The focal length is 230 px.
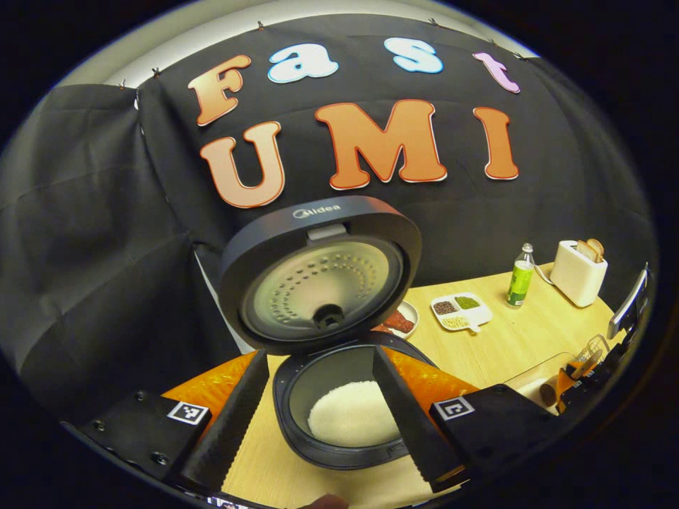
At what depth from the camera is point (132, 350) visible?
1.319ft

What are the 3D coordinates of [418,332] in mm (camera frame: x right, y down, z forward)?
(208, 225, 529)

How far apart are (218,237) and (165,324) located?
1.525ft

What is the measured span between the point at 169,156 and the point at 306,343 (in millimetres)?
952

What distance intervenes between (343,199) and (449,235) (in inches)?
23.75

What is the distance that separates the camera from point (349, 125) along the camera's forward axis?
0.553m

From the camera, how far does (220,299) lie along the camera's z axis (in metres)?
0.197

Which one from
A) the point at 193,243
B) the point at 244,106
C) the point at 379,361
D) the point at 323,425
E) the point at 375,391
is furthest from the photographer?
the point at 193,243

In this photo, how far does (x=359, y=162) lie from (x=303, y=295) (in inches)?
19.89

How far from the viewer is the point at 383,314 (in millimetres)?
332

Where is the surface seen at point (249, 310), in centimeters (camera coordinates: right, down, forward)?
(-10.1, 7.3, 23.5)

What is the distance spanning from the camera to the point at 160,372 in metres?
0.496

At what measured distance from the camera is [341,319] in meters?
0.304

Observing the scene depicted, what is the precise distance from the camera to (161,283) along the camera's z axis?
2.079 ft

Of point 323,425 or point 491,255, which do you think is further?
point 491,255

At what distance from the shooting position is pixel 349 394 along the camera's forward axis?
33.1cm

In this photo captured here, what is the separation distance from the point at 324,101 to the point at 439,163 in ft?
1.317

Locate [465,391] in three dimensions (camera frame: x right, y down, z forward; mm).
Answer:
(64, 73, 77)

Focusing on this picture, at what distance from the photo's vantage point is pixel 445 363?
1.344ft

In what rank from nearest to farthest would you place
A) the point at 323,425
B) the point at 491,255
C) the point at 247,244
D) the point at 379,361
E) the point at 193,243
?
the point at 379,361 < the point at 247,244 < the point at 323,425 < the point at 491,255 < the point at 193,243

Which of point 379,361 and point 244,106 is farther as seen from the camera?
point 244,106

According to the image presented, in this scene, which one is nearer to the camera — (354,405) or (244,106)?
(354,405)

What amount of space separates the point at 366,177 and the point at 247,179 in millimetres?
392
